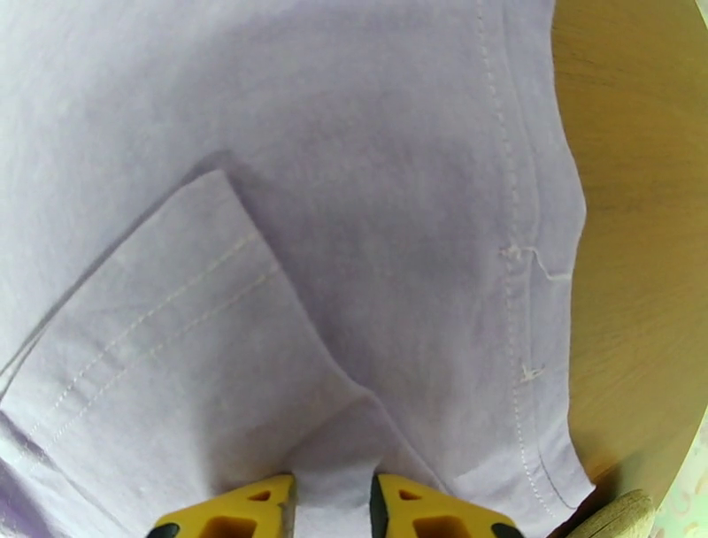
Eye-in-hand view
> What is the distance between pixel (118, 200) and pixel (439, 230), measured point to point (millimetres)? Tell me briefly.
Taking depth into account, pixel (118, 200) and pixel (439, 230) are 66 millimetres apart.
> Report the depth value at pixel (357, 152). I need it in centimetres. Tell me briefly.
Along the camera's viewing axis, pixel (357, 152) is 6.6 centimetres out.
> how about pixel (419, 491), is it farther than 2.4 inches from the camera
yes
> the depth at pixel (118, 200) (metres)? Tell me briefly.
The estimated depth of pixel (118, 200) from the camera is 0.063 metres.
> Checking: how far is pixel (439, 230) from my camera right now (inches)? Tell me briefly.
The distance between the lens and pixel (439, 230) is 2.9 inches.
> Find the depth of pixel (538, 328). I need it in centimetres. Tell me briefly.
From the viewpoint of this photo, pixel (538, 328) is 8.3 centimetres away.
